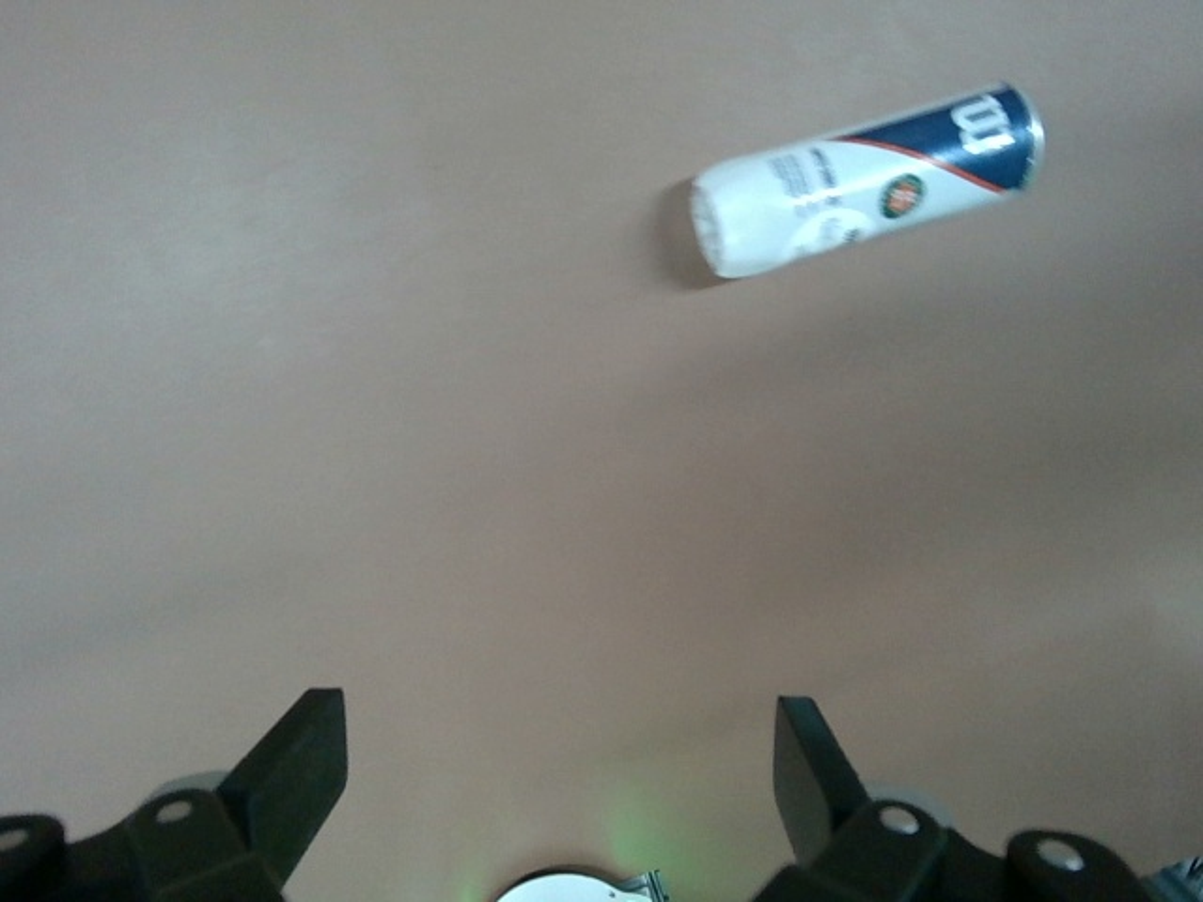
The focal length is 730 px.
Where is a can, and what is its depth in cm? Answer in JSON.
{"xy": [775, 207], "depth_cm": 45.2}
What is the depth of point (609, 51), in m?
0.48
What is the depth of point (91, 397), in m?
0.50
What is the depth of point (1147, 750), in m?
0.73
